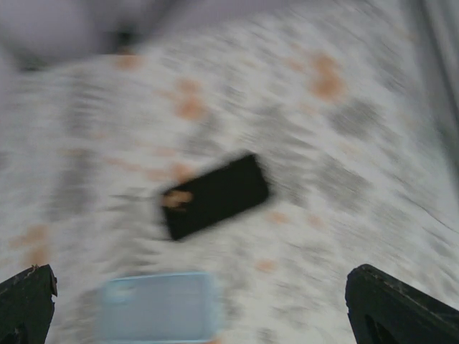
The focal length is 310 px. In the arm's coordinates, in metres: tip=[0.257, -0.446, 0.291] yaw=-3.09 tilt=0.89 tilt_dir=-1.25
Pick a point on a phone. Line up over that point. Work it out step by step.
Phone: pixel (231, 189)
Spot straight below the gripper: (280, 298)
Offset right in the picture ~ -0.048 m
Offset up in the picture ~ 0.133 m
Picture right, in the arm's axes = (cos(yaw), sin(yaw)) = (cos(-3.09), sin(-3.09)) = (-0.999, -0.052)
Picture up, in the arm's axes = (-sin(yaw), cos(yaw)) = (0.052, -0.999)
Move = offset right * picture right + offset up * picture up = -0.048 * (-0.999, -0.052) + 0.133 * (0.052, -0.999) = (0.055, -0.130) m
Goal = tip + move = (0.257, -0.446) + (0.055, -0.130) = (0.312, -0.576) m
Distance to move = sqrt(0.055**2 + (-0.130)**2) = 0.141 m
Lined up before the move (within 0.02 m)? 0.141 >= 0.02, so no
